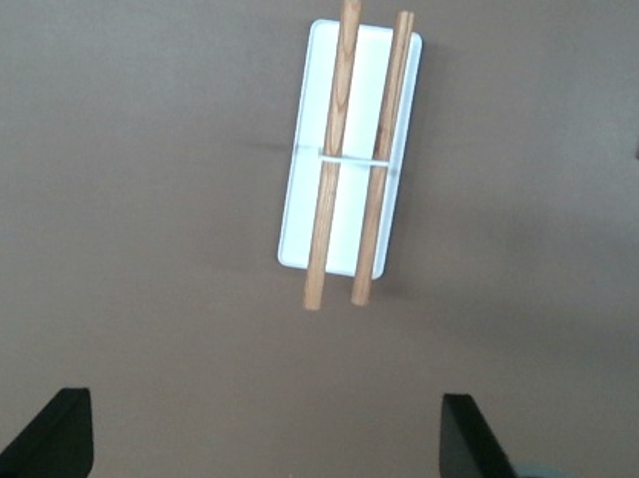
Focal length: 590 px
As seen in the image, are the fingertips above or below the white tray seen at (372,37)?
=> below
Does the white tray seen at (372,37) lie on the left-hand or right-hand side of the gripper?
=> right
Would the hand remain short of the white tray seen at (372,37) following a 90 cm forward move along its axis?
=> no
